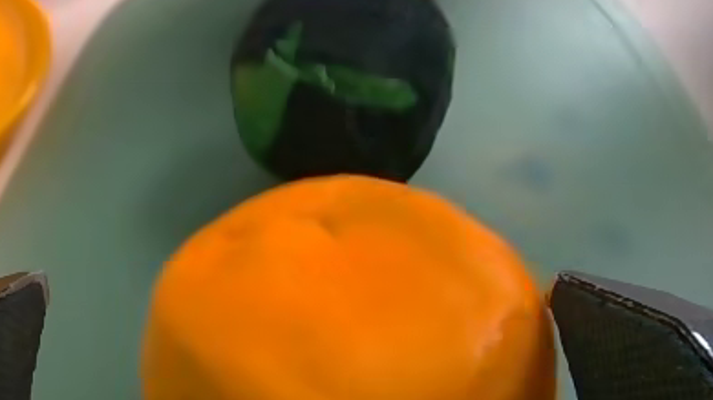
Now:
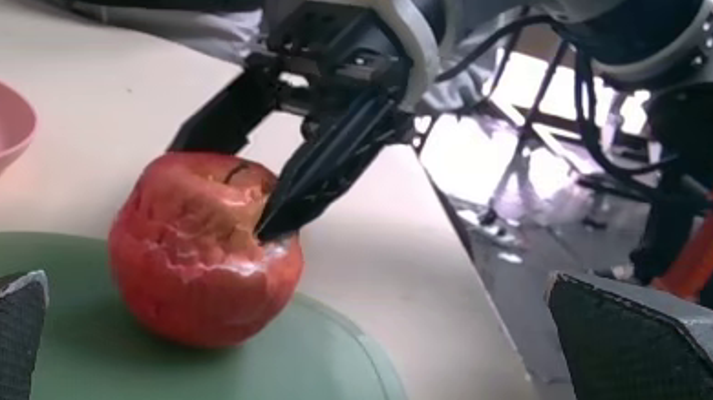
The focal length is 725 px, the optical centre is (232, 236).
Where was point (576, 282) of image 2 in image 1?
on the gripper
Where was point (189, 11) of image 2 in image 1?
out of view
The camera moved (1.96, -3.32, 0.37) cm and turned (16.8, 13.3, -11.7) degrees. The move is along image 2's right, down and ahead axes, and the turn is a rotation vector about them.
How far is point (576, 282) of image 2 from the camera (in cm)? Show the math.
Same point in image 1: it moves with the camera, so can't triangulate
Depth by eye ≈ 9.4 cm
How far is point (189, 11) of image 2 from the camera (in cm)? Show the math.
Same point in image 1: out of view, so can't triangulate
Depth by eye ≈ 84.6 cm
